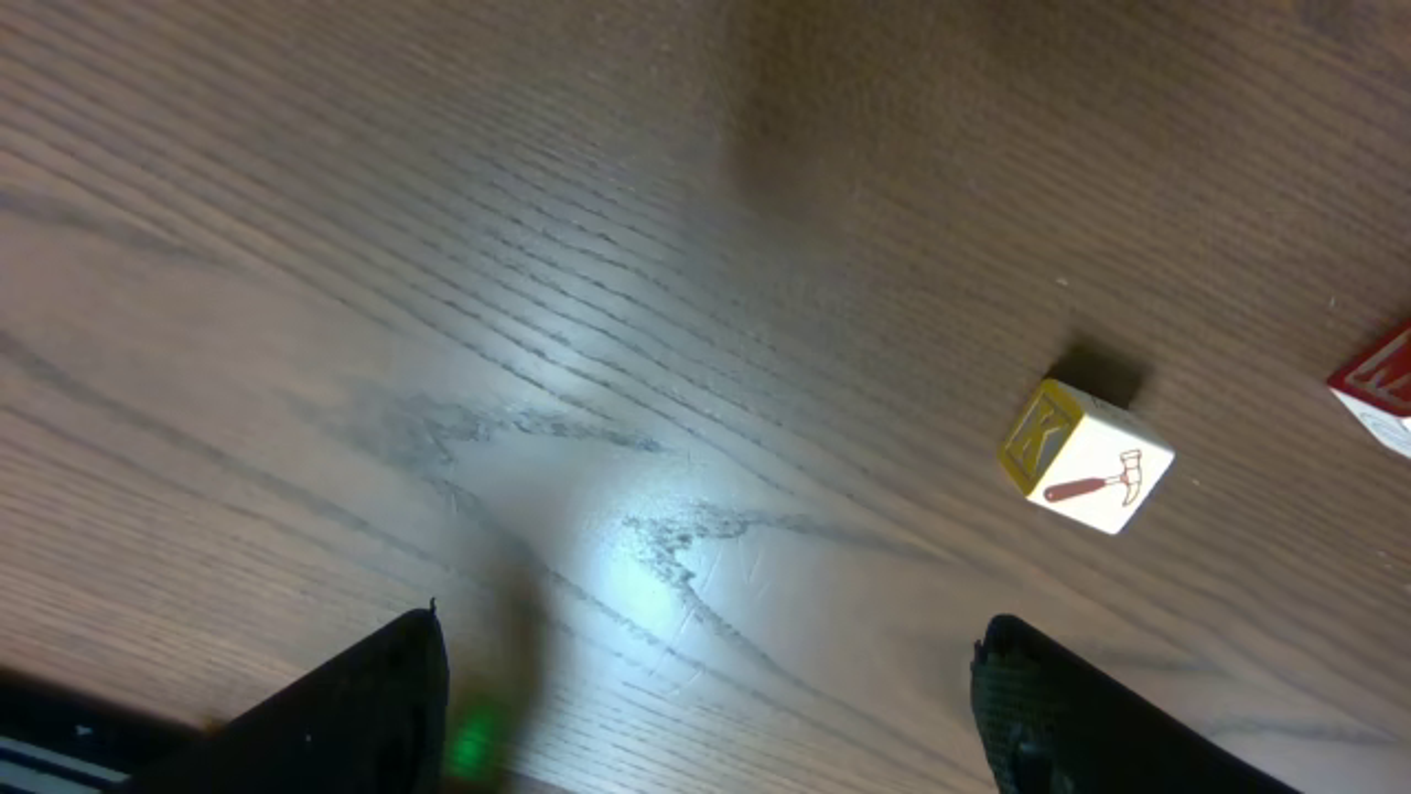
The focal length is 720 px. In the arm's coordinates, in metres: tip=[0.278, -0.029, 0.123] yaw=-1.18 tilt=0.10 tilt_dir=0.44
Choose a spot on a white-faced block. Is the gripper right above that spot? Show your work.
White-faced block: pixel (1085, 459)
Spot straight below the gripper: (711, 354)
Error right in the picture ≈ 0.105 m
Error up in the picture ≈ -0.019 m
Picture right, in the arm's axes = (cos(yaw), sin(yaw)) = (cos(-1.18), sin(-1.18)) = (0.381, -0.925)
Picture up, in the arm's axes = (-sin(yaw), cos(yaw)) = (0.925, 0.381)
Move = error right · picture right + error up · picture up = 0.105 · (0.381, -0.925) + (-0.019) · (0.925, 0.381) = (0.022, -0.104) m
Goal = tip + move = (0.278, -0.029) + (0.022, -0.104) = (0.300, -0.133) m
Distance to move = √(0.022² + (-0.104)²) = 0.106 m
Lined up (within 0.02 m)? 0.106 ≥ 0.02, so no
